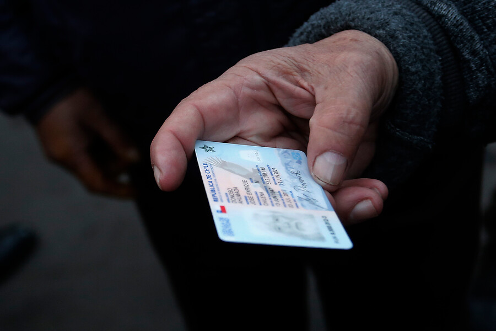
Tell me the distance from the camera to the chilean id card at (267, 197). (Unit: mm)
286
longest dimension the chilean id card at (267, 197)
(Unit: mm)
78
